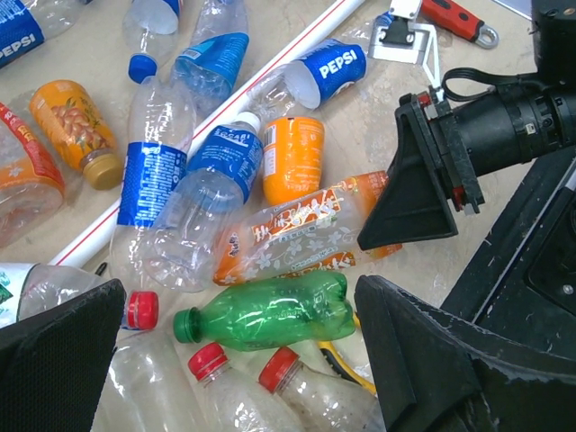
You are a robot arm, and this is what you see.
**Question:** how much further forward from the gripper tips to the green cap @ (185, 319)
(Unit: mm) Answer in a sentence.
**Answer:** Looking down the gripper's axis, the fingertips are behind the green cap @ (185, 319) by 87 millimetres.

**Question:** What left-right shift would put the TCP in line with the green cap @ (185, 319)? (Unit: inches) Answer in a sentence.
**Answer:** The left/right gap between the gripper fingers and the green cap @ (185, 319) measures 2.6 inches left.

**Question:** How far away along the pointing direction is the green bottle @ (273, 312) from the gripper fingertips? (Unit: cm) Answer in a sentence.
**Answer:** For the fingertips to be even with the green bottle @ (273, 312), the arm must advance 8.1 centimetres.

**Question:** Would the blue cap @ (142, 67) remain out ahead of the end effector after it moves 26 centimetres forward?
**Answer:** Yep.

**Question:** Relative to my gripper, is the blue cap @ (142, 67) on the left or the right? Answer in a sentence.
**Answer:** Relative to the gripper, the blue cap @ (142, 67) is on the left.

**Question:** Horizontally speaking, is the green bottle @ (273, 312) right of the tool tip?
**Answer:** Yep.

